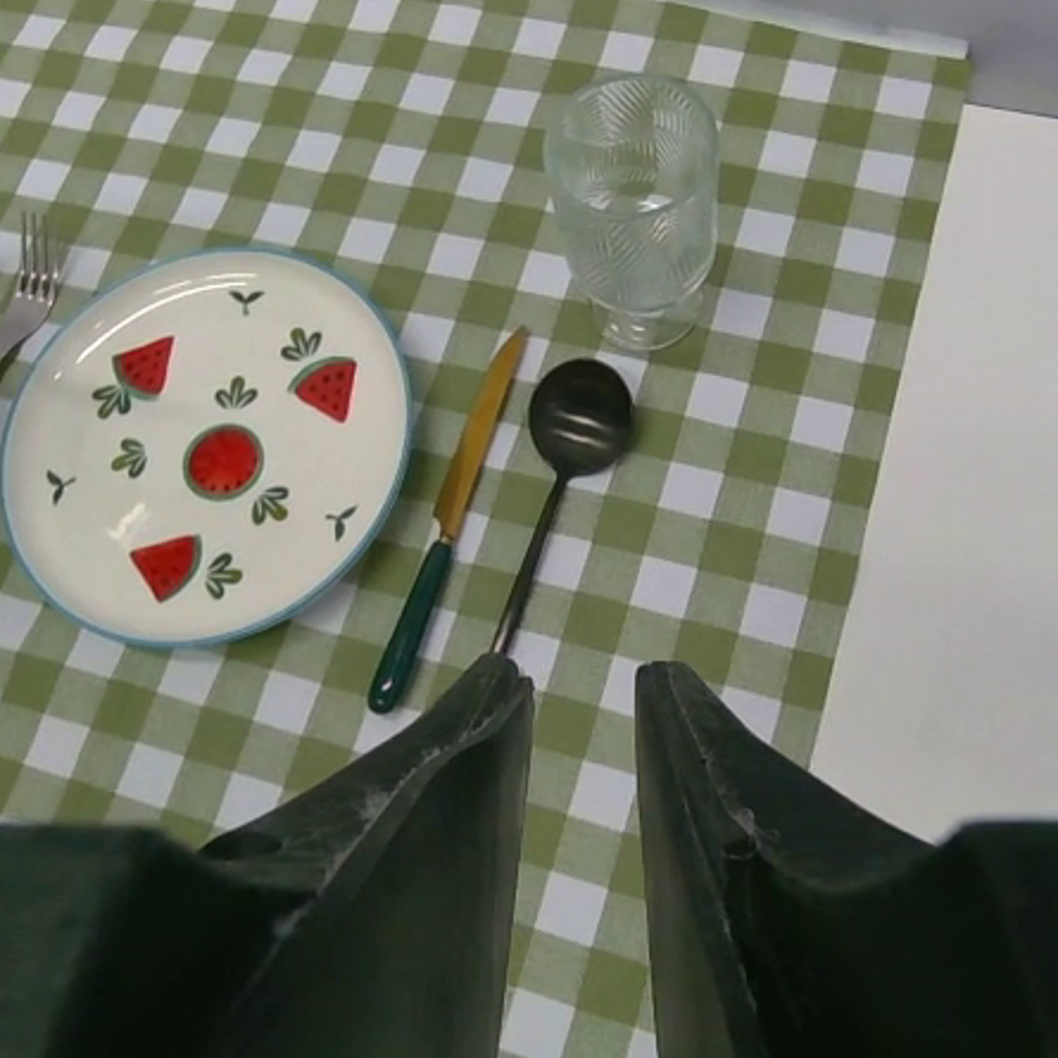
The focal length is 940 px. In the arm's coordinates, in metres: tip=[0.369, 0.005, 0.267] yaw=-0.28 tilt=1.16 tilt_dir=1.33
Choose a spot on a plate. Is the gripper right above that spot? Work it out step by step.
Plate: at (208, 441)
Spot straight below the gripper: (645, 775)
Gap right in the picture ≈ -0.213 m
Gap up in the picture ≈ 0.159 m
Picture right, in the arm's axes = (cos(yaw), sin(yaw)) = (cos(-0.28), sin(-0.28)) = (0.961, -0.276)
Picture up, in the arm's axes = (-sin(yaw), cos(yaw)) = (0.276, 0.961)
Move = gap right * picture right + gap up * picture up = -0.213 * (0.961, -0.276) + 0.159 * (0.276, 0.961) = (-0.161, 0.212) m
Goal = tip + move = (0.369, 0.005) + (-0.161, 0.212) = (0.208, 0.217) m
Length of the move = sqrt((-0.161)^2 + 0.212^2) = 0.266 m
Lined up (within 0.02 m)? 0.266 >= 0.02, so no
